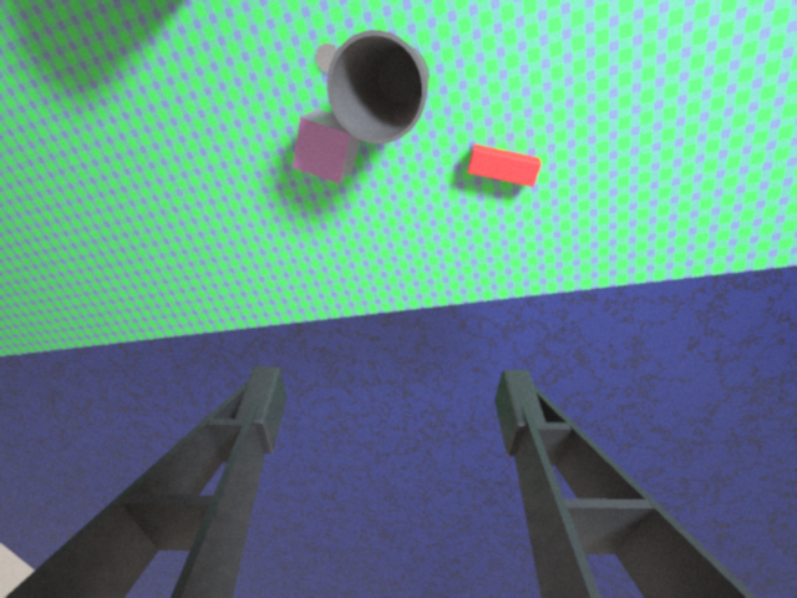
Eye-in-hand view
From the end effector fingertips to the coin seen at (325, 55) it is 34.6 cm.
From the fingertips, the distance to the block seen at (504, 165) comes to 30.1 cm.
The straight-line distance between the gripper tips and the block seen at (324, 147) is 29.9 cm.
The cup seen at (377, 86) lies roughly 32.4 cm from the fingertips.
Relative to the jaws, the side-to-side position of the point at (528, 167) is 11.3 cm right.
